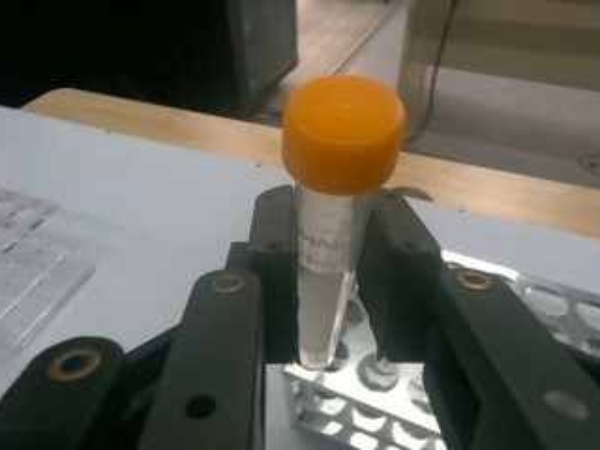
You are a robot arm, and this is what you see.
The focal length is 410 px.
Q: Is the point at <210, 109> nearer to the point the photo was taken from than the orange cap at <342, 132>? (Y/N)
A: N
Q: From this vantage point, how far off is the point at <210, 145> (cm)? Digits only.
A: 48.6
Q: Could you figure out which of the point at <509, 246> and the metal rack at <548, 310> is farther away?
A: point at <509, 246>
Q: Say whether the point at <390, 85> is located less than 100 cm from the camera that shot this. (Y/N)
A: N
